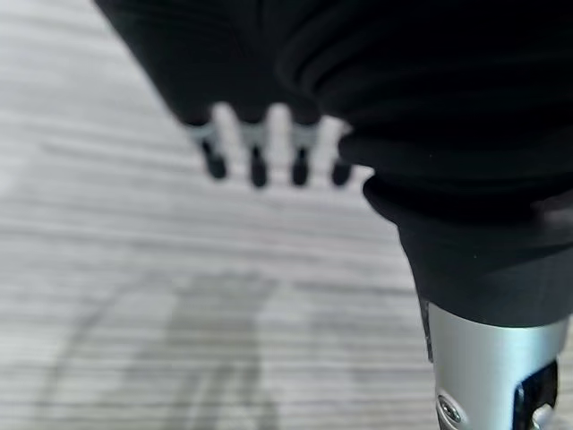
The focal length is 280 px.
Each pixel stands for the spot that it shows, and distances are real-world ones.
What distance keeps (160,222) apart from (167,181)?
60 mm

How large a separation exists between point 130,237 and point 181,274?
66 mm

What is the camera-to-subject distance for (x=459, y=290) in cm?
7.6

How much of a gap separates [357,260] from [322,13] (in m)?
0.287

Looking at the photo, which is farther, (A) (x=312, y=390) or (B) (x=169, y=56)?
(A) (x=312, y=390)

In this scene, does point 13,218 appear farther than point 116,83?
No

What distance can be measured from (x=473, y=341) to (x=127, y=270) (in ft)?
0.899

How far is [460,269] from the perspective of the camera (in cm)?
7.3

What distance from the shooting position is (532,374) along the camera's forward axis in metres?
0.078

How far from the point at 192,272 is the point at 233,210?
3.47 inches

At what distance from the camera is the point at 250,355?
24.5 cm

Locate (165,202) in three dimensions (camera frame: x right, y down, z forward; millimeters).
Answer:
(-142, -32, 313)

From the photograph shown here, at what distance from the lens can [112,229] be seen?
0.924 ft

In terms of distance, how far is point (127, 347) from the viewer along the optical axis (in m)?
0.228

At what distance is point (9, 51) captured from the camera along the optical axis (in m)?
0.399

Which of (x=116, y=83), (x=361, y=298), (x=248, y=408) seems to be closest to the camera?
(x=248, y=408)

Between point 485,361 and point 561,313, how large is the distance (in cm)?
2.4

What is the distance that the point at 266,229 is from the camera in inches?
12.65

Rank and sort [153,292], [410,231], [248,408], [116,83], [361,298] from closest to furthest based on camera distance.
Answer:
[410,231] → [248,408] → [153,292] → [361,298] → [116,83]

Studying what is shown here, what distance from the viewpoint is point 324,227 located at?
0.341m

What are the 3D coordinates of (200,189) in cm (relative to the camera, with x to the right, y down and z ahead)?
(-10.9, -5.0, 33.4)

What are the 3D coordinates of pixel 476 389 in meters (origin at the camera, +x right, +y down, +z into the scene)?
(0.057, 0.049, 0.087)

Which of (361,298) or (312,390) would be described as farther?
(361,298)
